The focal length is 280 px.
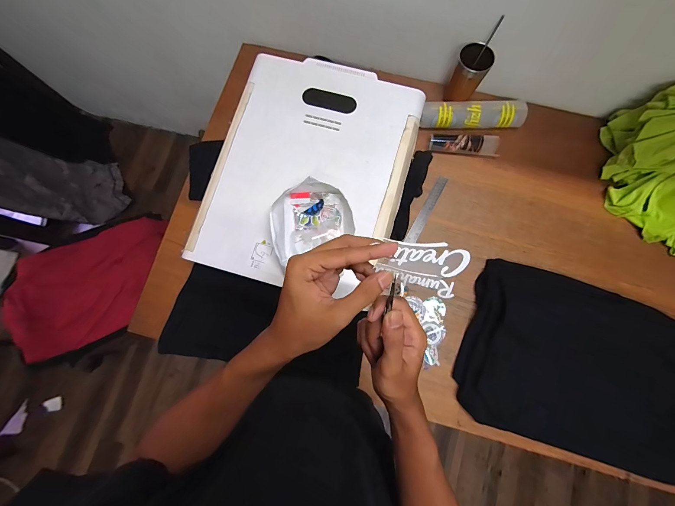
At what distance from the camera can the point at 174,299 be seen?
72.1cm

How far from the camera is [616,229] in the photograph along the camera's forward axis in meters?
0.74

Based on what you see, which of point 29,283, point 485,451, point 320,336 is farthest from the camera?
point 485,451

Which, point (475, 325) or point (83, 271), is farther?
point (83, 271)

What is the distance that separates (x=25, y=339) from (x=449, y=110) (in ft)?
4.43

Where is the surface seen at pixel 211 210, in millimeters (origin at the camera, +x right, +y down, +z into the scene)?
(-266, -90, 598)

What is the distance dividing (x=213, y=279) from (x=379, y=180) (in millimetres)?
497

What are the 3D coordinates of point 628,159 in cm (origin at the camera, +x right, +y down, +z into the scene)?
(71.2, -23.0, 69.4)

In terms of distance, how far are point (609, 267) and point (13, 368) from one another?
2621 mm

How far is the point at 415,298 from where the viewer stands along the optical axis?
0.72m

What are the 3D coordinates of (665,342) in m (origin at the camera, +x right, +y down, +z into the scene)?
(0.760, 0.207, 0.656)

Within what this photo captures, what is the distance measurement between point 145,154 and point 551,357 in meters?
2.19

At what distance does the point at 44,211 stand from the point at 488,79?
208.9 centimetres

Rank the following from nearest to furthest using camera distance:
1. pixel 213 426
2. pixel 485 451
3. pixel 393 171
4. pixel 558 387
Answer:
pixel 213 426 < pixel 393 171 < pixel 558 387 < pixel 485 451

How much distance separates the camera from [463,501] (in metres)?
1.33

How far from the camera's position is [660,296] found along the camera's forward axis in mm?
712

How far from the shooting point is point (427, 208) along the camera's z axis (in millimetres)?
760

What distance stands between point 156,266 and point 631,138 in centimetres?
122.8

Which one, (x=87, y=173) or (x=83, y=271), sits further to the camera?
(x=87, y=173)

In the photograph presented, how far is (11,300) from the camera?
875 millimetres

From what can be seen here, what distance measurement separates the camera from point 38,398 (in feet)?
4.72

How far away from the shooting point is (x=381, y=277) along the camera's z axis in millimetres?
267

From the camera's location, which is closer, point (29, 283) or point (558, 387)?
point (558, 387)
